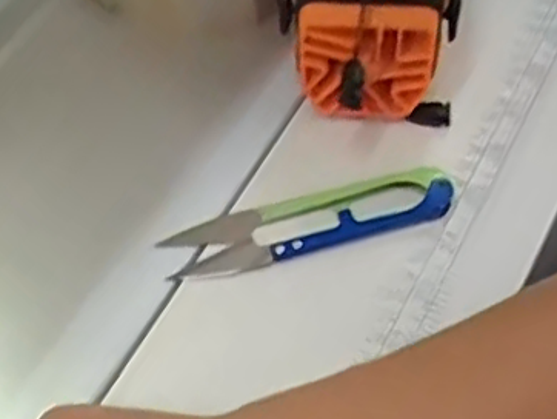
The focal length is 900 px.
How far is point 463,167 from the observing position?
391 mm

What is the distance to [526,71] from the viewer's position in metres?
0.417

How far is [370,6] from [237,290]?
4.77 inches

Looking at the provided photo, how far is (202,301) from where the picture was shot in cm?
35.9

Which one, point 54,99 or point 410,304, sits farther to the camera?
point 54,99

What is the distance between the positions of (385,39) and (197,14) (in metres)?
0.098

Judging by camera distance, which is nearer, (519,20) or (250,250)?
(250,250)

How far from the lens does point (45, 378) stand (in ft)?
1.130

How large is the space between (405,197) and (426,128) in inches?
1.63

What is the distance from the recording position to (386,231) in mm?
372

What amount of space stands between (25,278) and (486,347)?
19.5 cm

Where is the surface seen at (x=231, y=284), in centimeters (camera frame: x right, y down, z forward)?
(-1.9, 3.0, 36.1)

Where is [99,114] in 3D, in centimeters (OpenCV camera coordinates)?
(-8.3, -4.4, 41.9)

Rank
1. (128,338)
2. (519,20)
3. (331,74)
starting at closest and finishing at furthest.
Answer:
(128,338) → (331,74) → (519,20)

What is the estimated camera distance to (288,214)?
1.225 feet

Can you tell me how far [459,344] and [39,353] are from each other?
0.164m

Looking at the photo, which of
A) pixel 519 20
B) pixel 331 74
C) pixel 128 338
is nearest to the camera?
pixel 128 338

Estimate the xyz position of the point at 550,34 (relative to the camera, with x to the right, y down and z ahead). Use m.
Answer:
(0.127, -0.082, 0.431)

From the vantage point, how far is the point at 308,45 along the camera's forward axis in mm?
369

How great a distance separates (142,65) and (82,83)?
0.095 ft

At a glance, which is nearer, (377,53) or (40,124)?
(377,53)

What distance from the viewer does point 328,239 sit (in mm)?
369

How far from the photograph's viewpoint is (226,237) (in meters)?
0.373
